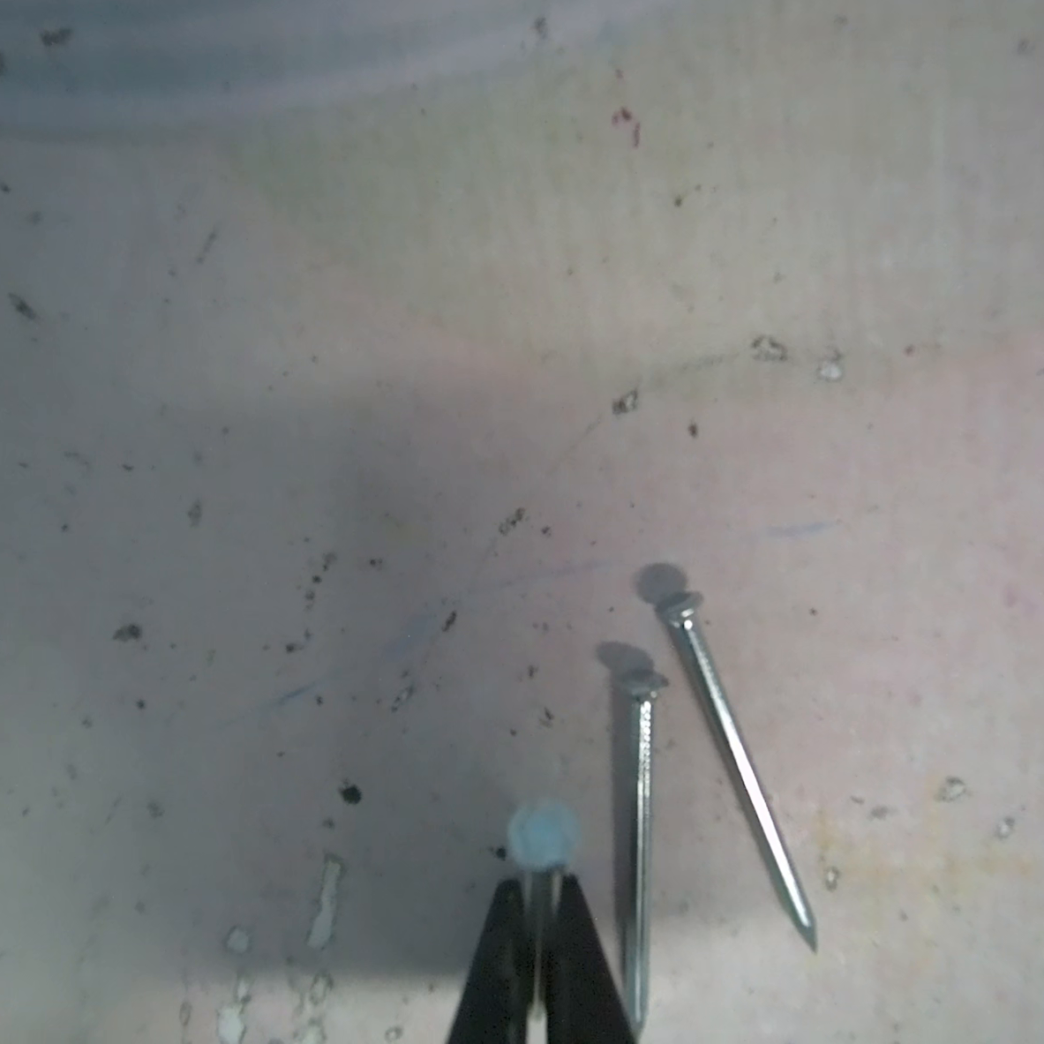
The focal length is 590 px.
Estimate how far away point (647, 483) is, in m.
0.085
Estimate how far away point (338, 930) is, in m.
0.096
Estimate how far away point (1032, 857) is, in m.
0.094
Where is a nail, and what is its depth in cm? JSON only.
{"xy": [675, 608], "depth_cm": 8.8}
